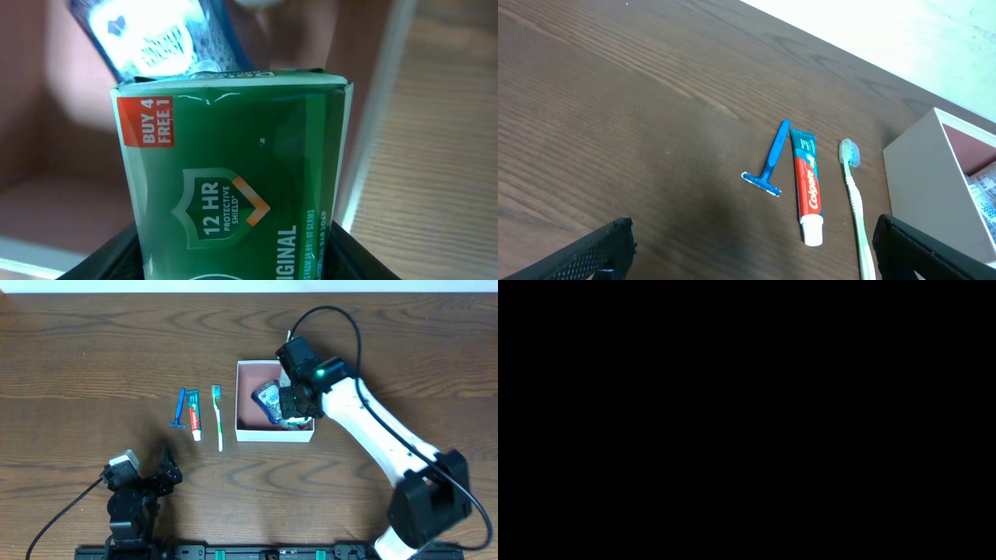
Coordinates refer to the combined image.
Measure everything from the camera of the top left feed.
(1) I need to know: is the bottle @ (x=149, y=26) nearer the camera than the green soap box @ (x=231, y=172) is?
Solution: no
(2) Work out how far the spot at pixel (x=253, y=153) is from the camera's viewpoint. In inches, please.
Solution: approximately 2.5 inches
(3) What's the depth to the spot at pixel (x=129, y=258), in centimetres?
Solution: approximately 7.1 centimetres
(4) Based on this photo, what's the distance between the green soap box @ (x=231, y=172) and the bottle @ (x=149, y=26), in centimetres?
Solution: approximately 10.8 centimetres
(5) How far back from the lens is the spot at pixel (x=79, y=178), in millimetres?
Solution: approximately 209 millimetres
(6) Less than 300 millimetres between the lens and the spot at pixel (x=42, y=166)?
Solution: yes
